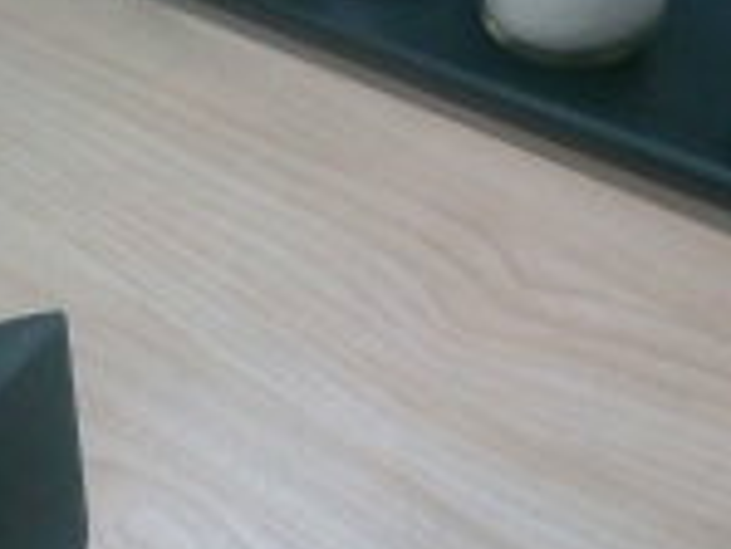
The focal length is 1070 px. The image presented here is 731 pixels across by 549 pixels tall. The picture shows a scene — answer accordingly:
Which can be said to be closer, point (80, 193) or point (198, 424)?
point (198, 424)

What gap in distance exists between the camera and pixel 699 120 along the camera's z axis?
37.0 centimetres

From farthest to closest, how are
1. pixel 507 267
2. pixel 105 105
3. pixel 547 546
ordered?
pixel 105 105, pixel 507 267, pixel 547 546

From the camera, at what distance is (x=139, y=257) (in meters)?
0.345

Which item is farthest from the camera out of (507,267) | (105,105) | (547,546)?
(105,105)

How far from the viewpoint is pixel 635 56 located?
41.1cm

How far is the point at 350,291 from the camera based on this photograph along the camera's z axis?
12.70 inches

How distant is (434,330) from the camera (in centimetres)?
30.8

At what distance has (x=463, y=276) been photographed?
32.6cm

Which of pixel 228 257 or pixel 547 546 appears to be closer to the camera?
pixel 547 546

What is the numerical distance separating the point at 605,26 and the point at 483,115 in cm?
5.6

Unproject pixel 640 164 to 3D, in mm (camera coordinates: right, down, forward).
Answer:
(94, -37, 359)

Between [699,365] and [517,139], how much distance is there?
0.419 feet

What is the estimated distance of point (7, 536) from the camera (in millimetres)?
83

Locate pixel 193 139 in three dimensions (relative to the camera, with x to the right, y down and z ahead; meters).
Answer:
(-0.063, -0.050, 0.402)

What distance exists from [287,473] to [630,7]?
0.744 feet

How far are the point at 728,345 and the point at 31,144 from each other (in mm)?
266

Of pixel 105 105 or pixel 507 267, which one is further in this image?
pixel 105 105

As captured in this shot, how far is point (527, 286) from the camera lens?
32.1cm

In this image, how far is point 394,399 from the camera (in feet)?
0.943

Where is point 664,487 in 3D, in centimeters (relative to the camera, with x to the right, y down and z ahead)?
(7.4, 5.3, 25.8)

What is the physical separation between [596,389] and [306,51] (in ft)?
0.740

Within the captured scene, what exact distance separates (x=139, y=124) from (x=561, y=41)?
163mm
